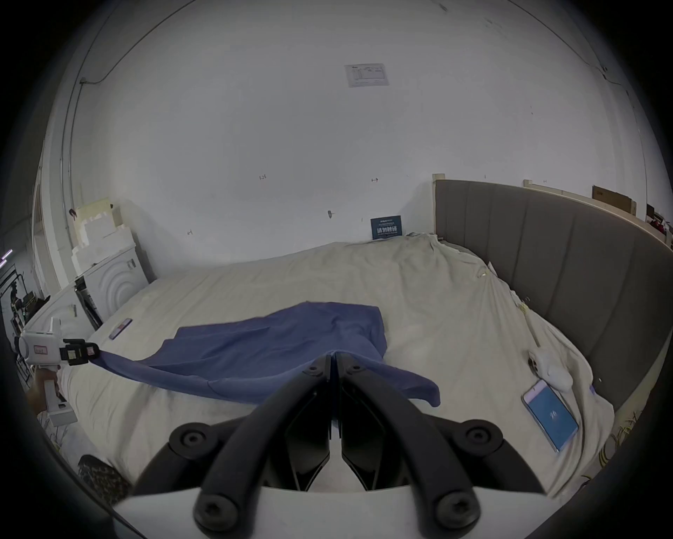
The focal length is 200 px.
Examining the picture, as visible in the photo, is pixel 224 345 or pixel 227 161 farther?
pixel 227 161

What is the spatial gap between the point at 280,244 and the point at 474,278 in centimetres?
101.7

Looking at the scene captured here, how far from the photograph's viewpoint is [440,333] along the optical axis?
390 millimetres

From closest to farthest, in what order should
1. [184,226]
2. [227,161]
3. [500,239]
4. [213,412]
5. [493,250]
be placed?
[213,412], [500,239], [493,250], [227,161], [184,226]

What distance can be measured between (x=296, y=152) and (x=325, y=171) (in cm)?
19.1

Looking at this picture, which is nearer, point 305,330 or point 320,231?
point 305,330

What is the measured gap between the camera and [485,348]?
0.32 m

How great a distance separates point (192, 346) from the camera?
1.484 feet

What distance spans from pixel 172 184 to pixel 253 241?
2.492 ft

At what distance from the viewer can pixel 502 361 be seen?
10.87 inches

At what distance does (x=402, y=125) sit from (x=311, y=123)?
0.49 m

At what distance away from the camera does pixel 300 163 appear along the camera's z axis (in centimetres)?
97.2

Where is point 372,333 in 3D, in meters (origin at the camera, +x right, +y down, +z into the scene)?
(0.079, 0.142, 0.430)

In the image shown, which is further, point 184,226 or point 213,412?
point 184,226

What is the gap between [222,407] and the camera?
0.30 meters

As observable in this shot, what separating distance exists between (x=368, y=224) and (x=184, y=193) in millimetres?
1233

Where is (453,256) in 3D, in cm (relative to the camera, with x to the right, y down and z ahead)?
(44.0, -5.0, 67.4)

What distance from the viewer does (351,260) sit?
0.85m

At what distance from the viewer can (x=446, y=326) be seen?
40.2cm

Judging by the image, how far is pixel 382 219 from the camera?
1.10m

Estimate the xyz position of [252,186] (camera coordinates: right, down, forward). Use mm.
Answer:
(-486, -478, 1020)

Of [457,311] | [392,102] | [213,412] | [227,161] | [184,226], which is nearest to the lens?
[213,412]

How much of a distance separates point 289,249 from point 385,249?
23.14 inches
